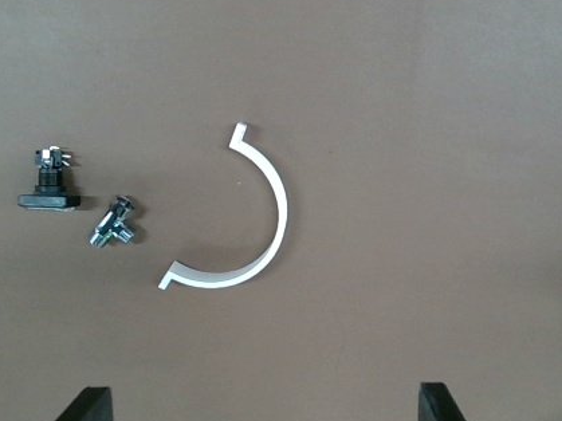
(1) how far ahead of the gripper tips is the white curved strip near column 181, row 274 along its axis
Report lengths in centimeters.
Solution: 38.3
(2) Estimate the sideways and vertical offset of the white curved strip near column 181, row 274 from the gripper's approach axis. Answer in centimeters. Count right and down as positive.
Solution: -11.6, 5.0
